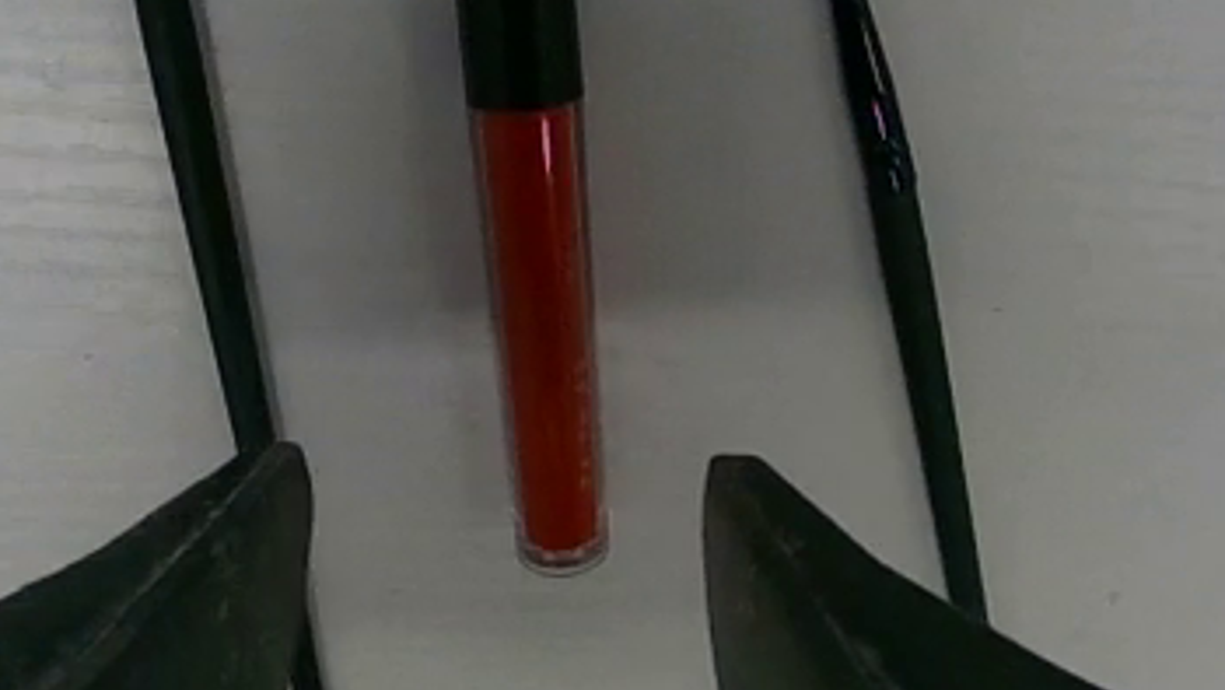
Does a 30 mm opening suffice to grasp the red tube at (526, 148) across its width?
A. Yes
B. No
A
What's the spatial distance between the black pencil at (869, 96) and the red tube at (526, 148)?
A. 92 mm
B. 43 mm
B
